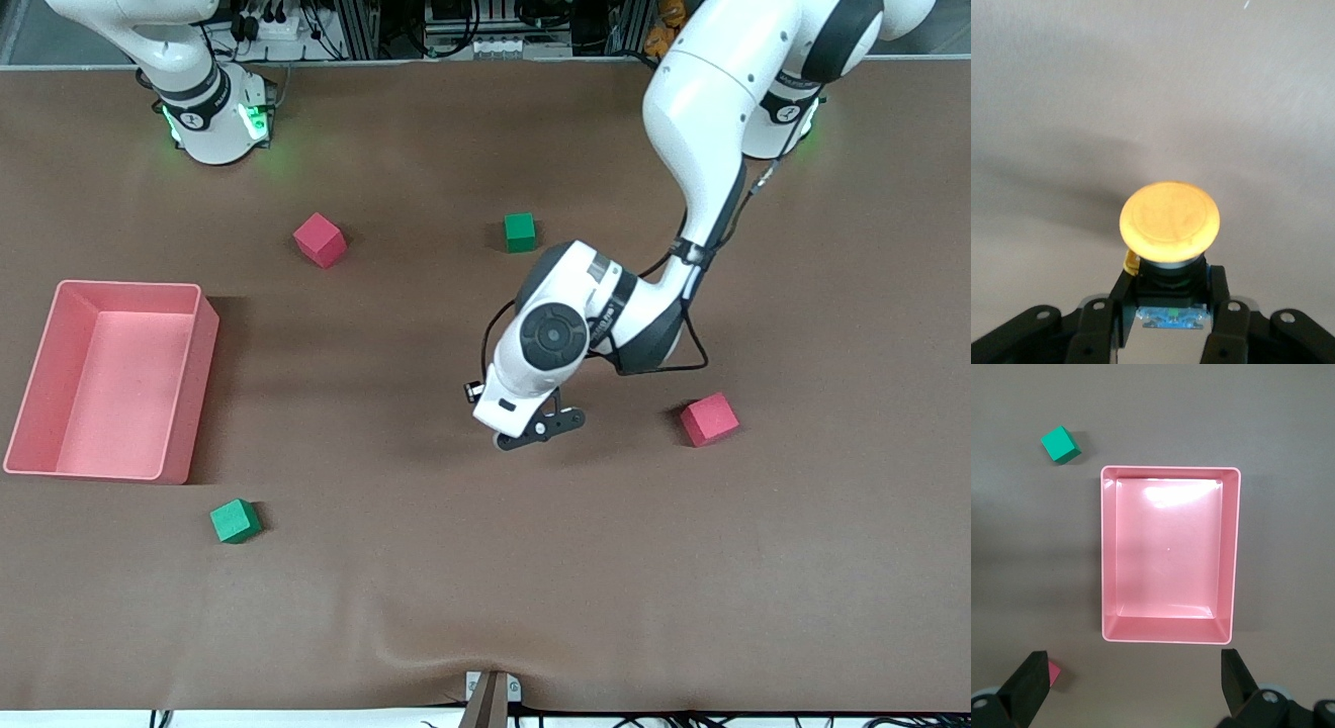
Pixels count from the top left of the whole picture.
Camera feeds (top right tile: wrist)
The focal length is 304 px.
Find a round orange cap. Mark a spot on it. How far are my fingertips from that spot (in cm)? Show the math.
Where the fingertips would meet: pixel (1173, 294), depth ≈ 16.4 cm
Round orange cap: pixel (1170, 222), depth ≈ 11.0 cm
Ahead = object depth - fingertip depth = 11.0 - 16.4 = -5.4 cm
Right of the fingertips ≈ 0.2 cm
Down from the fingertips ≈ -4.7 cm
Total distance = sqrt(ahead^2 + right^2 + down^2) = sqrt((-5.4)^2 + 0.2^2 + (-4.7)^2) = 7.2 cm
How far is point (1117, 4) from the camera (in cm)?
18.2
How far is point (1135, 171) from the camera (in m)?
0.22
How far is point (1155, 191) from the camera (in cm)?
12.0
